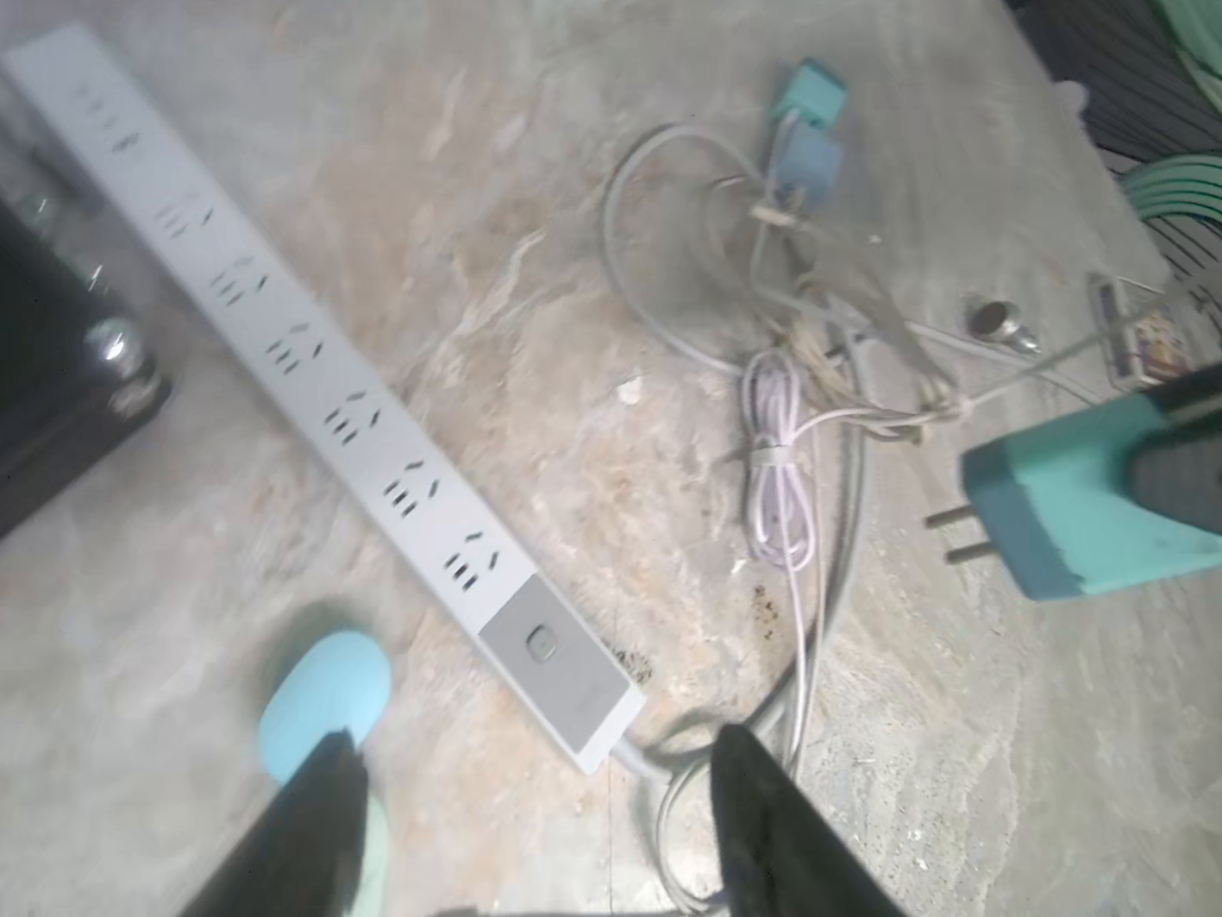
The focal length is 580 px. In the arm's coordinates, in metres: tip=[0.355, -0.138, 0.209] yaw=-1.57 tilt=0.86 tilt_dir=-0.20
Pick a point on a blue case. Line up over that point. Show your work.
Blue case: at (327, 696)
Where the gripper would land: (439, 688)
Error right in the picture ≈ -0.049 m
Error up in the picture ≈ -0.001 m
Picture right, in the arm's axes = (cos(yaw), sin(yaw)) = (cos(-1.57), sin(-1.57)) = (0.001, -1.000)
Picture up, in the arm's axes = (-sin(yaw), cos(yaw)) = (1.000, 0.001)
Move = error right × picture right + error up × picture up = -0.049 × (0.001, -1.000) + (-0.001) × (1.000, 0.001) = (-0.001, 0.049) m
Goal = tip + move = (0.355, -0.138) + (-0.001, 0.049) = (0.354, -0.089) m
Distance to move = √((-0.001)² + 0.049²) = 0.049 m
Already lined up (within 0.02 m)? 0.049 ≥ 0.02, so no
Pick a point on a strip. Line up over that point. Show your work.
Strip: at (302, 356)
Where the gripper would land: (439, 688)
Error right in the picture ≈ -0.078 m
Error up in the picture ≈ 0.144 m
Picture right, in the arm's axes = (cos(yaw), sin(yaw)) = (cos(-1.57), sin(-1.57)) = (0.001, -1.000)
Picture up, in the arm's axes = (-sin(yaw), cos(yaw)) = (1.000, 0.001)
Move = error right × picture right + error up × picture up = -0.078 × (0.001, -1.000) + 0.144 × (1.000, 0.001) = (0.144, 0.078) m
Goal = tip + move = (0.355, -0.138) + (0.144, 0.078) = (0.499, -0.060) m
Distance to move = √(0.144² + 0.078²) = 0.164 m
Already lined up (within 0.02 m)? 0.164 ≥ 0.02, so no
